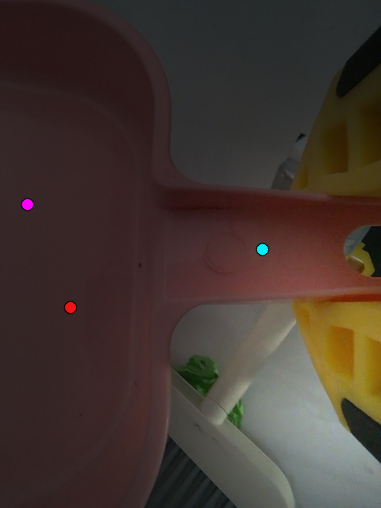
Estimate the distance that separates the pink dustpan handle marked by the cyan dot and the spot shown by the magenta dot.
around 74 mm
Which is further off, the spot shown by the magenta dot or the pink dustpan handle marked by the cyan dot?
the spot shown by the magenta dot
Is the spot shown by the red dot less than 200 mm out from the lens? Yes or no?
yes
